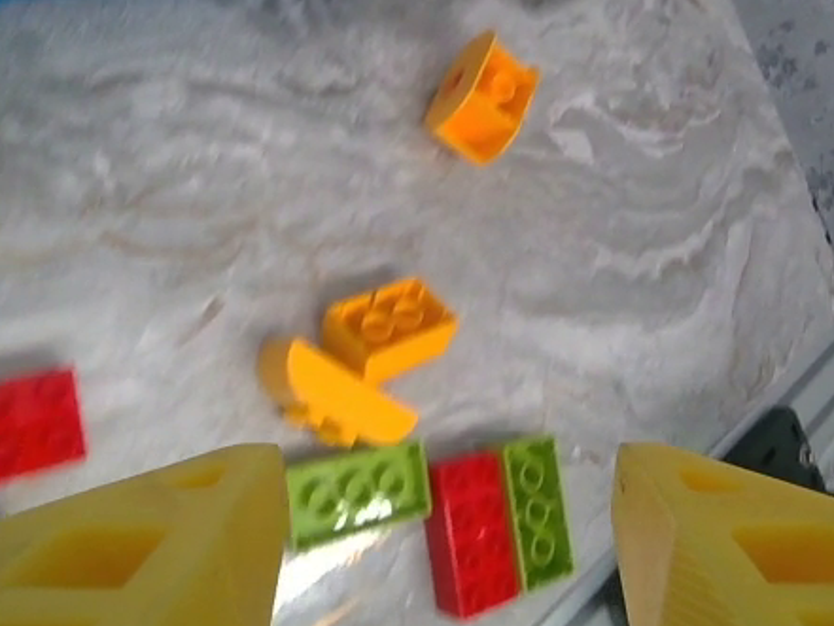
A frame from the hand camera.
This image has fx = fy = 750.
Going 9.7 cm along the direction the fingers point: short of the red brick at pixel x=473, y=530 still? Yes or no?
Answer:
yes
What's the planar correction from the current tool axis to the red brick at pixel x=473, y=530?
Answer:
1.2 cm right, 19.2 cm down
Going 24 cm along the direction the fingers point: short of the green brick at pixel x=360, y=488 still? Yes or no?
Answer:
no
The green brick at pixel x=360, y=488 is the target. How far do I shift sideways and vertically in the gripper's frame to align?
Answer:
3.5 cm left, 16.5 cm down
